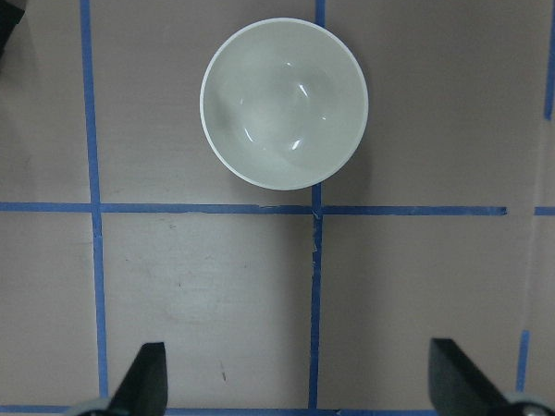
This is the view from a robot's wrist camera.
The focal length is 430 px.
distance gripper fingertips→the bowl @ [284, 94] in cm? Approx. 33.7 cm.
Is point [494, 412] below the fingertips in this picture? Yes.
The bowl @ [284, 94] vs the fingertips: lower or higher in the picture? Higher.
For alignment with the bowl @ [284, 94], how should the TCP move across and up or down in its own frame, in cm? 0.9 cm to the right; 13.0 cm up.
